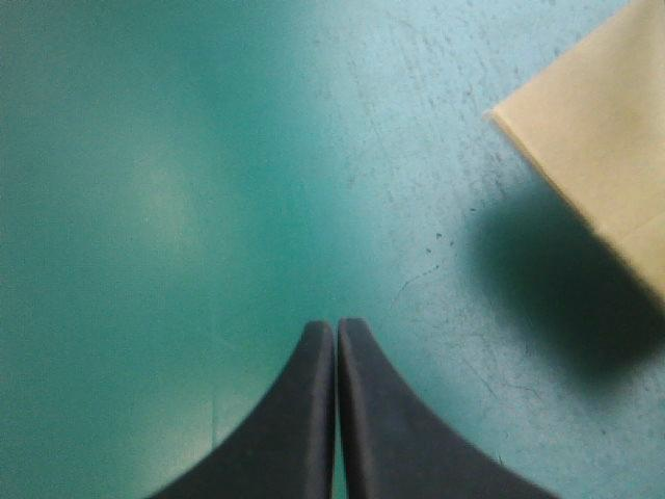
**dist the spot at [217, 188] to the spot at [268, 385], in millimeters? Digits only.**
158

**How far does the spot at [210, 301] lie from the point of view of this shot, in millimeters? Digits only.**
386

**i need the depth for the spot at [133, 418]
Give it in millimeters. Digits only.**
372

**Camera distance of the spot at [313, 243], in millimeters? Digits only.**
384

